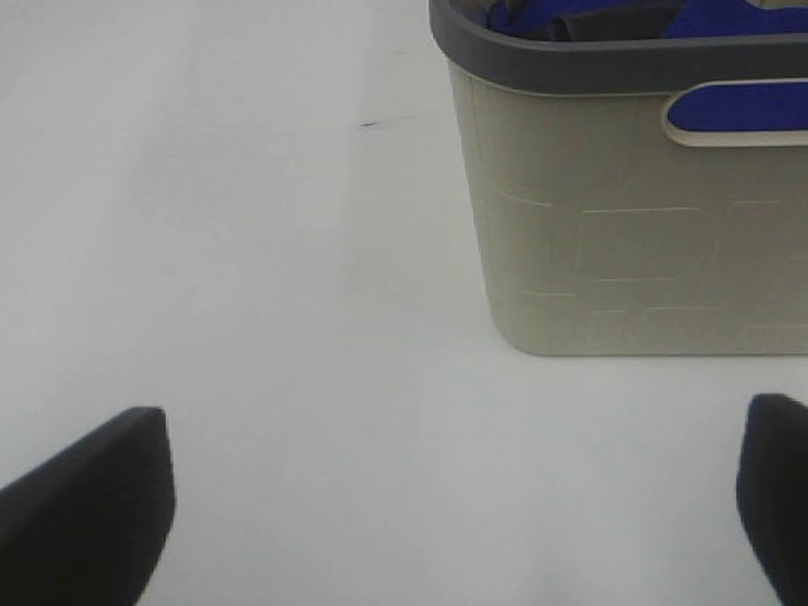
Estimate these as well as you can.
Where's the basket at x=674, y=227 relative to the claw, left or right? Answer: For the basket at x=674, y=227, it's right.
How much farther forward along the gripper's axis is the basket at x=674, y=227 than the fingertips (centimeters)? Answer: Around 18.8cm forward.
